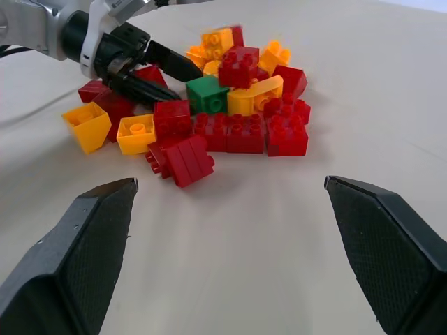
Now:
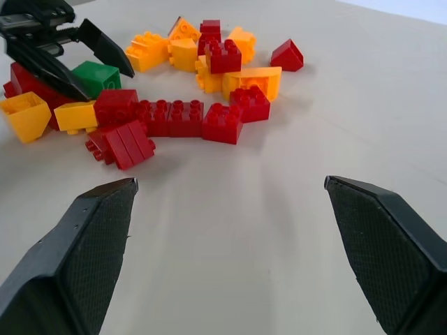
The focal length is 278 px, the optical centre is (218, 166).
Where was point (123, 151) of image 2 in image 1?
[182, 166]
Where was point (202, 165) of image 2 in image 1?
[263, 184]
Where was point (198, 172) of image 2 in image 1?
[259, 192]
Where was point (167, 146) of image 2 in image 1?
[226, 162]
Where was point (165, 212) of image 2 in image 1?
[225, 234]
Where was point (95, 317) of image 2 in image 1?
on the gripper
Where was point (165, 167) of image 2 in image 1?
[223, 184]
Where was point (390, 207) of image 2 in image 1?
on the gripper
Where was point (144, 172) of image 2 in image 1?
[202, 188]
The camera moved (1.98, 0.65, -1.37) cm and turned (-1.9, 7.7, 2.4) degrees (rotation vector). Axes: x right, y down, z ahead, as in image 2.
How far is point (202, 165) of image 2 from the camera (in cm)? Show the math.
In image 1: (263, 184)
Lens distortion: small
Corrected for the turn = (263, 184) rotated by (1.9, -7.7, -2.4) degrees = (226, 173)
Shift in x = 226 - 202 = 24 px
Pixels from centre = 226 - 218 = 8 px
Depth = (focal length · move right - pixels from centre · move ahead) / shift = (278 · 1.98 - 8 · (-1.37)) / 24 = (550.44 - (-10.96)) / 24 = 561.4 / 24 = 23.4 cm
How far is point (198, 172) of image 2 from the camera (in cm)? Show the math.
In image 1: (259, 192)
Lens distortion: small
Corrected for the turn = (259, 192) rotated by (1.9, -7.7, -2.4) degrees = (222, 182)
Shift in x = 222 - 198 = 24 px
Pixels from centre = 222 - 218 = 4 px
Depth = (focal length · move right - pixels from centre · move ahead) / shift = (278 · 1.98 - 4 · (-1.37)) / 24 = (550.44 - (-5.48)) / 24 = 555.92 / 24 = 23.2 cm
